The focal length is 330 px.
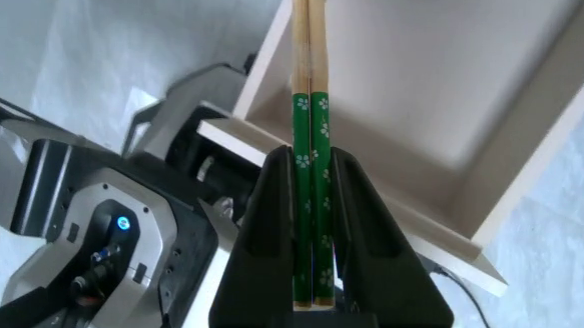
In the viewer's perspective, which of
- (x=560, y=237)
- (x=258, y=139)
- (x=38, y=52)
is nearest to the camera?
(x=258, y=139)

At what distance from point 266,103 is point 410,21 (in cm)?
24.1

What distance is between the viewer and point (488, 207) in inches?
15.61

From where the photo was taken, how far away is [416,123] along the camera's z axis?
1.696ft

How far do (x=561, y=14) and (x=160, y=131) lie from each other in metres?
0.754

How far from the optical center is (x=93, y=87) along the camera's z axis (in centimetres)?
108.0

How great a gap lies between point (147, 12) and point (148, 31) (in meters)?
0.052

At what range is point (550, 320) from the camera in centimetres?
86.6

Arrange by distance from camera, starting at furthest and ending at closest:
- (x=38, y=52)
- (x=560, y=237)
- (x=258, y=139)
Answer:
(x=38, y=52), (x=560, y=237), (x=258, y=139)

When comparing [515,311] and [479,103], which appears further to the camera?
[515,311]

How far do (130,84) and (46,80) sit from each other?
0.362m

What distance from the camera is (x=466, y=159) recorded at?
0.507m

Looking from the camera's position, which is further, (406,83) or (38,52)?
(38,52)

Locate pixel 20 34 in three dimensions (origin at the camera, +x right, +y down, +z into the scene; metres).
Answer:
(-0.926, -0.443, 1.099)

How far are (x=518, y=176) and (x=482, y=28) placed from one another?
8.83 inches

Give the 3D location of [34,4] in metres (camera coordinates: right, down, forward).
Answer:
(-0.837, -0.520, 1.049)

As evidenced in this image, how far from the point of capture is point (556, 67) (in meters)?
0.402

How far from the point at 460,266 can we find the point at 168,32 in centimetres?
93.8

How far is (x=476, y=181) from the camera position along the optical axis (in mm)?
466

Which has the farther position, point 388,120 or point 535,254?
point 535,254

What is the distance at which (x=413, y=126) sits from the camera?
51.9cm

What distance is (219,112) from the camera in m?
0.706

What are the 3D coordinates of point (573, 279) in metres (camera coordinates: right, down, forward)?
(0.706, 0.291, 0.828)
